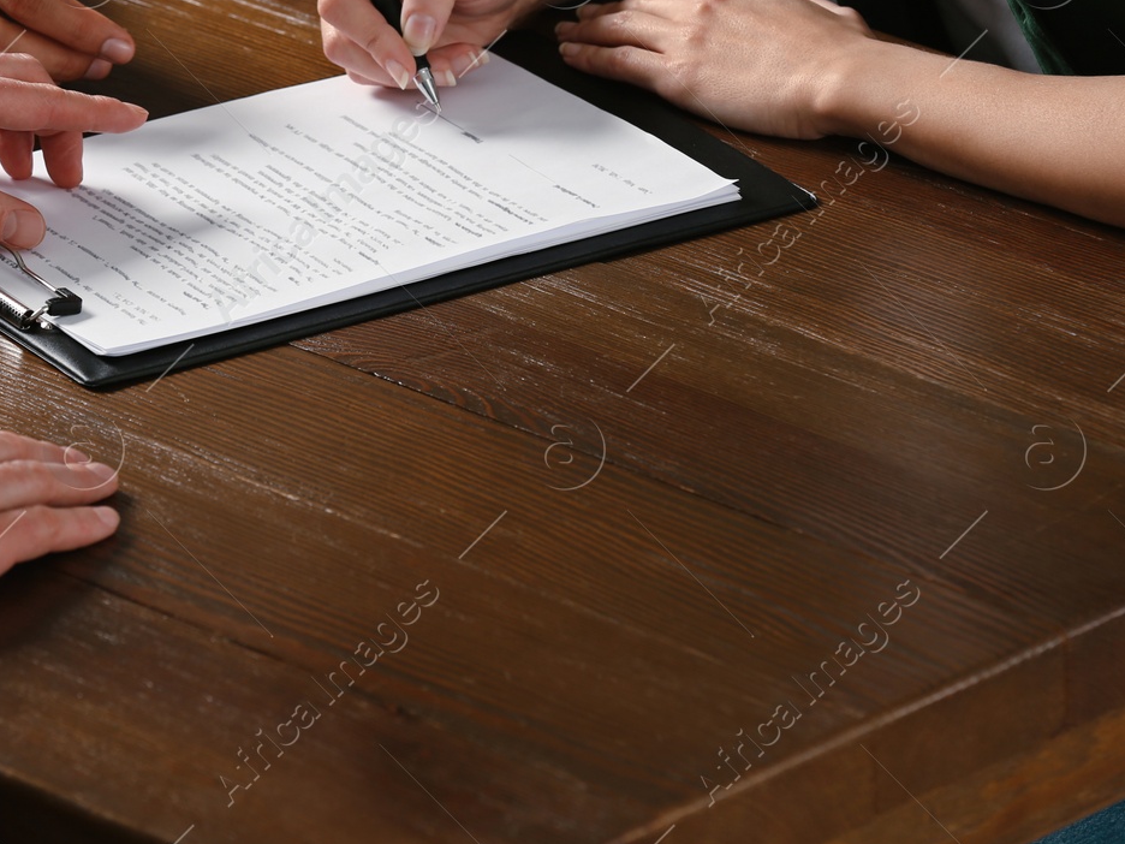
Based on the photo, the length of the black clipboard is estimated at 29.5 centimetres.
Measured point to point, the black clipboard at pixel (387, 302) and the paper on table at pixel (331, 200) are 6.5 centimetres apart.
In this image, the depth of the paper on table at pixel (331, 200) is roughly 98.0 centimetres.
